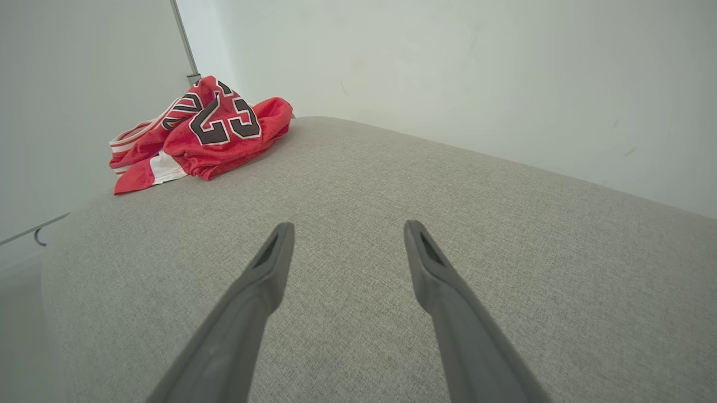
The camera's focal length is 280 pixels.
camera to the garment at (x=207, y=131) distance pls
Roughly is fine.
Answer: About 0.33 metres.
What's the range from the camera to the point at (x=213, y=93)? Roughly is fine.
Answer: The camera is 0.33 metres from the point at (x=213, y=93).
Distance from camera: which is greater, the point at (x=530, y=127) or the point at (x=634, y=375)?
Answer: It's the point at (x=530, y=127).
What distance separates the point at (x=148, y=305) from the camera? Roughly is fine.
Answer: Depth: 0.21 metres.
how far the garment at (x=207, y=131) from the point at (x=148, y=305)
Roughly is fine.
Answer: roughly 0.21 metres
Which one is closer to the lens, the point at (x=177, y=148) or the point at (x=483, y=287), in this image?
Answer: The point at (x=483, y=287) is the nearer one.
